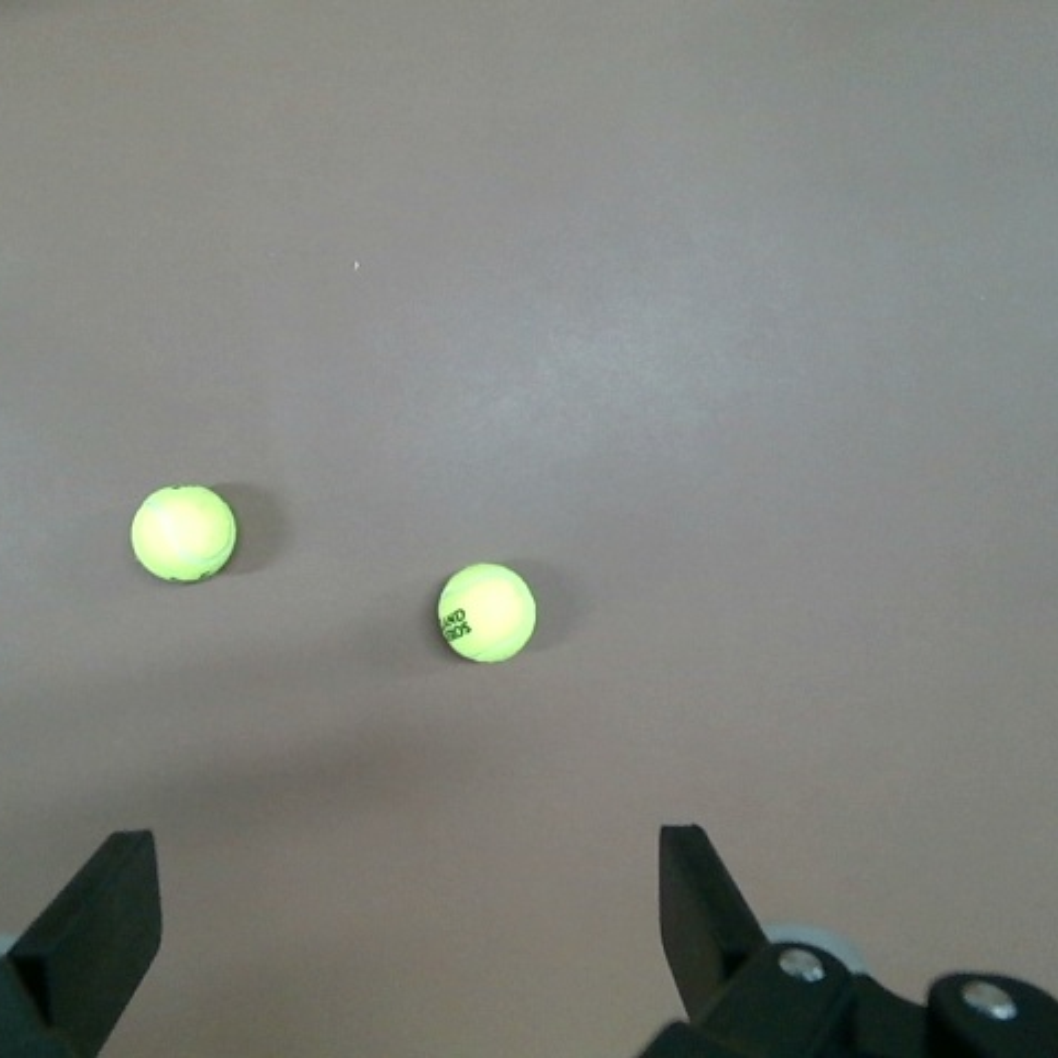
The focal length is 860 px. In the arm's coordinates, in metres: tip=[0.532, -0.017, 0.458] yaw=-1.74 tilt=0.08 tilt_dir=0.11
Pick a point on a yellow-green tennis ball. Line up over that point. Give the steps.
Yellow-green tennis ball: pixel (488, 605)
Spot straight below the gripper: (458, 597)
Offset right in the picture ≈ 0.020 m
Offset up in the picture ≈ -0.005 m
Picture right, in the arm's axes = (cos(yaw), sin(yaw)) = (cos(-1.74), sin(-1.74)) = (-0.168, -0.986)
Picture up, in the arm's axes = (-sin(yaw), cos(yaw)) = (0.986, -0.168)
Move = offset right × picture right + offset up × picture up = 0.020 × (-0.168, -0.986) + (-0.005) × (0.986, -0.168) = (-0.008, -0.019) m
Goal = tip + move = (0.532, -0.017) + (-0.008, -0.019) = (0.524, -0.036) m
Distance to move = √((-0.008)² + (-0.019)²) = 0.021 m
Lined up before moving (within 0.02 m)? 0.021 ≥ 0.02, so no
